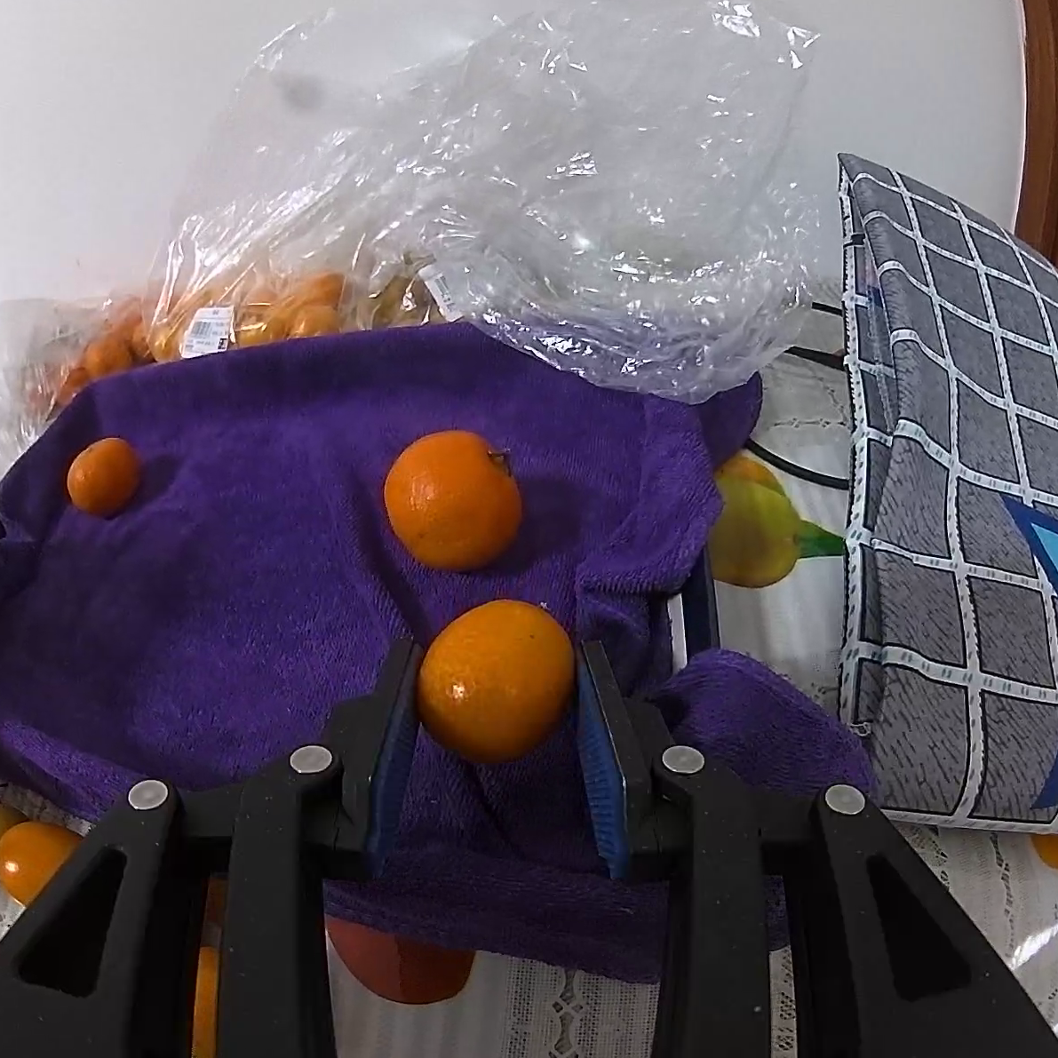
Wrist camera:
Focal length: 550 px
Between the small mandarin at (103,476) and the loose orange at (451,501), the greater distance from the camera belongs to the small mandarin.
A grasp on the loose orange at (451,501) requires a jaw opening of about 3.8 cm.
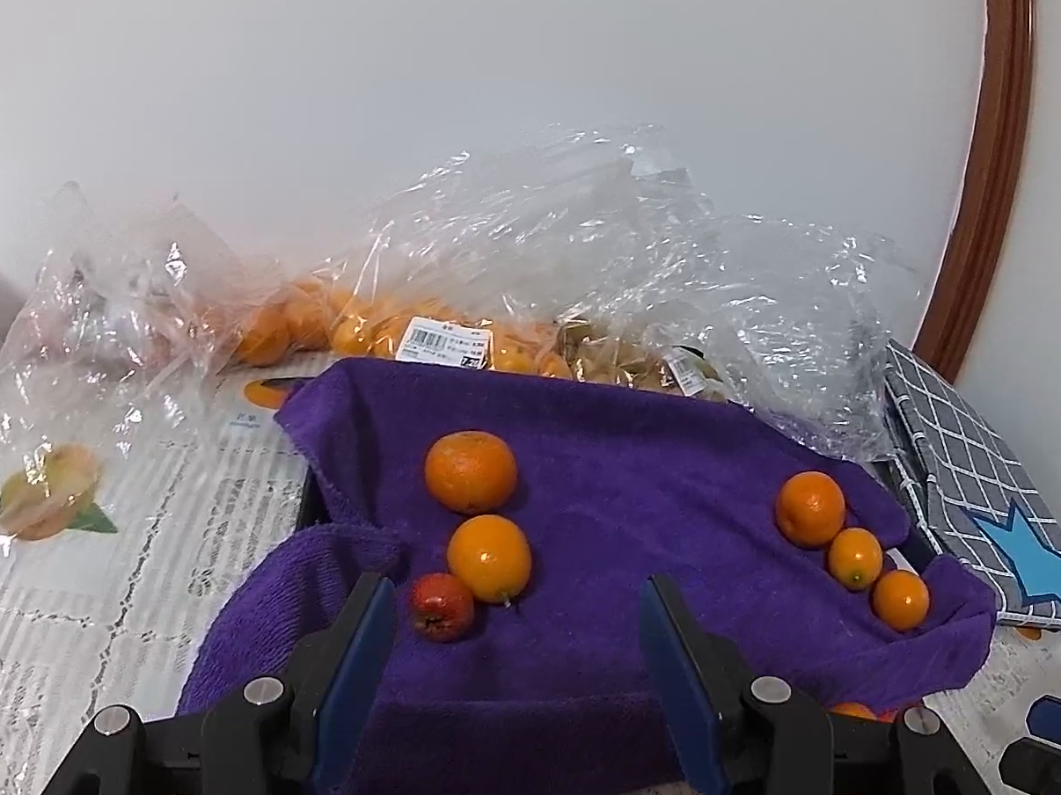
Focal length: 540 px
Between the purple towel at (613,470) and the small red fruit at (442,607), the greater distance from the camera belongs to the purple towel.
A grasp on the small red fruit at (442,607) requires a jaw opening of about 2.3 cm.
